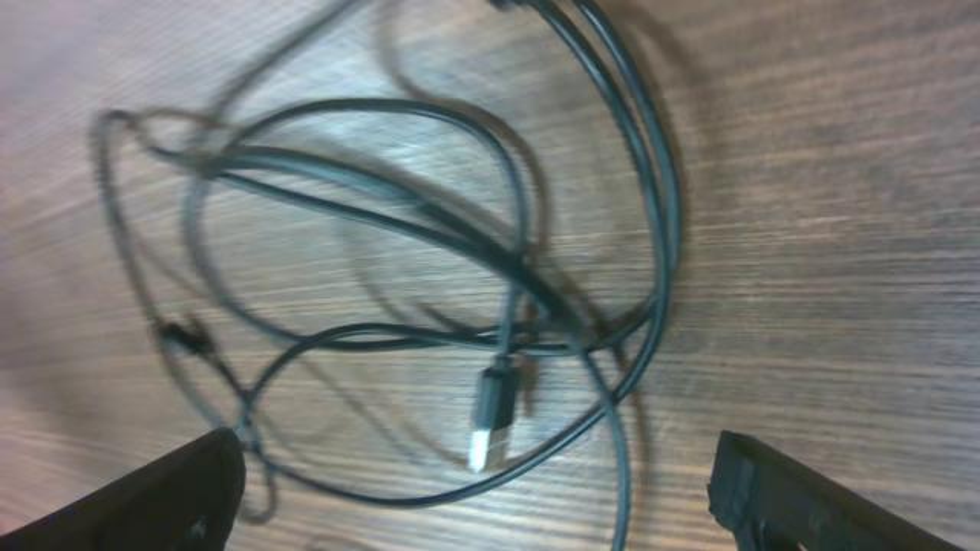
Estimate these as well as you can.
Q1. Is the separation between the small plug at (498, 377) and the tool tip below 6.8 cm? Write 1 for yes and 0 for no.
A1. 1

